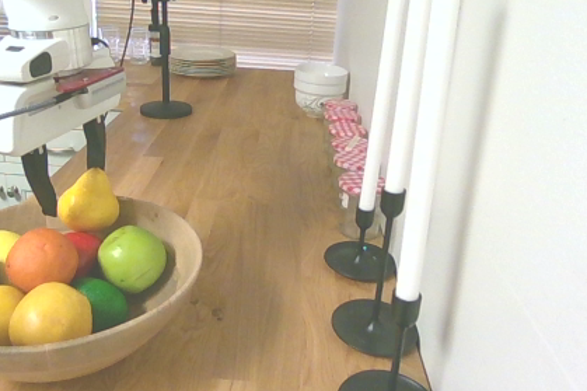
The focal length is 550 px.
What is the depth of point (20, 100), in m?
0.571
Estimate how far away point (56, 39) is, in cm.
59.3
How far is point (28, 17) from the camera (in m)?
0.584
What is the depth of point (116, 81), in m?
0.726
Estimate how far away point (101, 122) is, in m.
0.718
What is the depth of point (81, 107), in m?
0.668
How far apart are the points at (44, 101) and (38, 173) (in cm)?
8.4
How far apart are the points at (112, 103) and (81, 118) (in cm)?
6.2
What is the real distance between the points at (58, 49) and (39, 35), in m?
0.023
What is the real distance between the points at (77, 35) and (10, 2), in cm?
7.6
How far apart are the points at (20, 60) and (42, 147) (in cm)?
11.1
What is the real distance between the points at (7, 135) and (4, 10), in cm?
14.2
